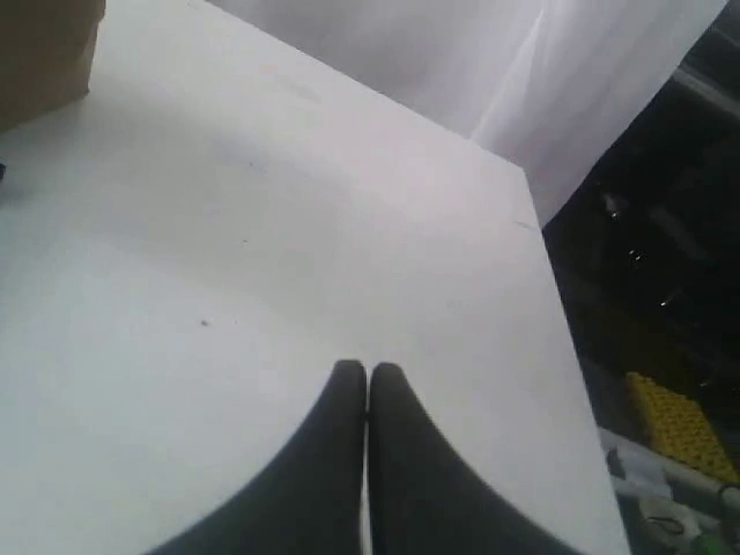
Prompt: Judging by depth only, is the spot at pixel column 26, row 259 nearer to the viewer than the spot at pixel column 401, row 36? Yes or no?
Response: Yes.

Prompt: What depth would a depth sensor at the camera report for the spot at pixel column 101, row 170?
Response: Approx. 38.4 centimetres.

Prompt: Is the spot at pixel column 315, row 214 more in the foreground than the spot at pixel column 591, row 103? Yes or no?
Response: Yes.

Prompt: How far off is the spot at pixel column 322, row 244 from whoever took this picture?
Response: Approx. 43.7 centimetres.

